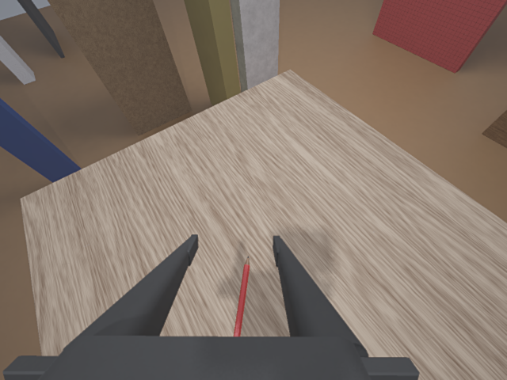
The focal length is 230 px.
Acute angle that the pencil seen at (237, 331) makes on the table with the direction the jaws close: 83°
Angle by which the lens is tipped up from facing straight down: 32°
